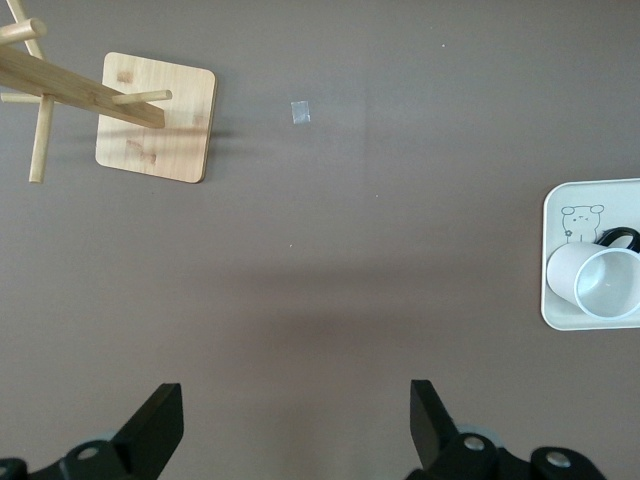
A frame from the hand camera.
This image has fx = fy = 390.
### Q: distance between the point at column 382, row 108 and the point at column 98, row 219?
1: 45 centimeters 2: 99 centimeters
1: 45 centimeters

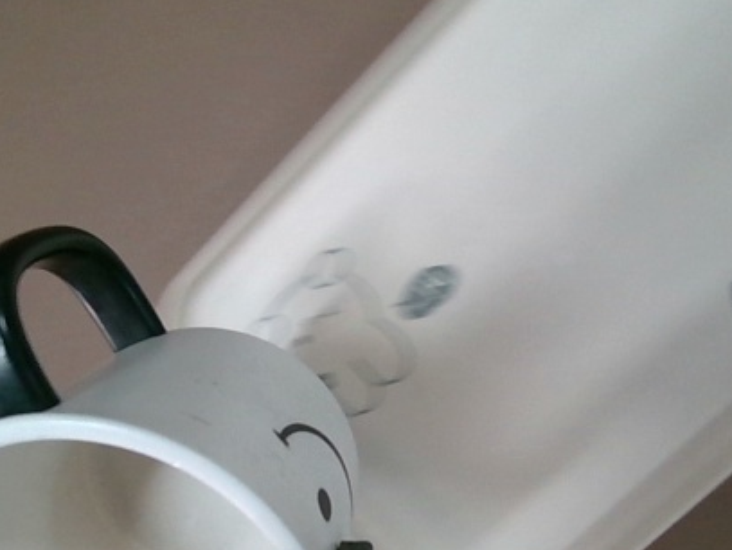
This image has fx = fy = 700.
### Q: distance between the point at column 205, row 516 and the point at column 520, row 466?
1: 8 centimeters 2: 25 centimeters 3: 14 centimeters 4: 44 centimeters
3: 14 centimeters

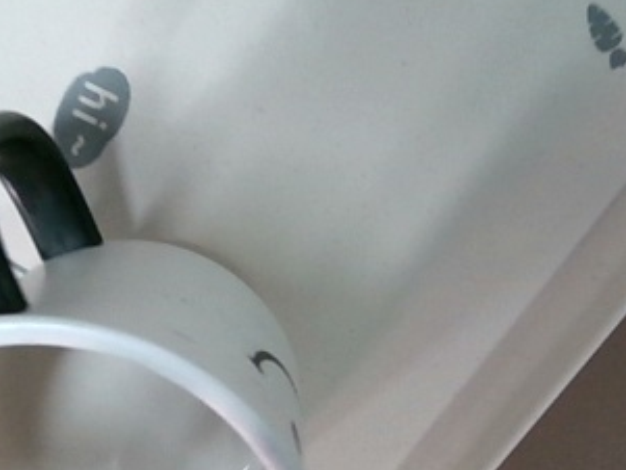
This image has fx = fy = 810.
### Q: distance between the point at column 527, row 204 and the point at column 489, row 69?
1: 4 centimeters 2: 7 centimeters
1: 4 centimeters

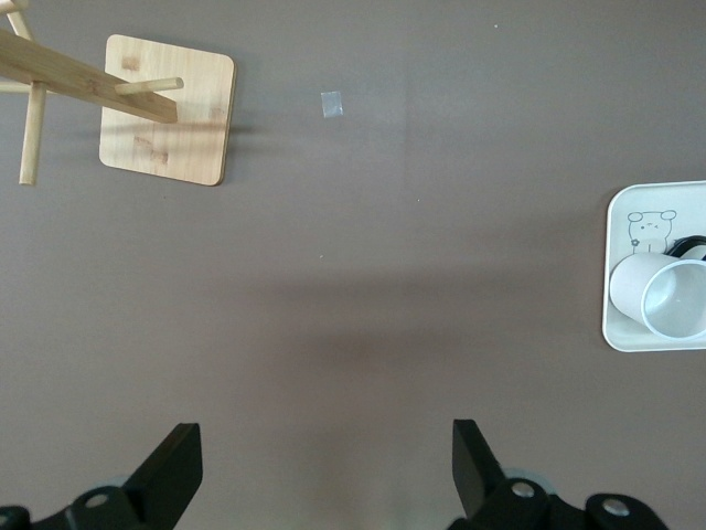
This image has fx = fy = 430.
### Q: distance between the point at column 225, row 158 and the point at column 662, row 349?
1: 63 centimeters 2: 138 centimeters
1: 63 centimeters

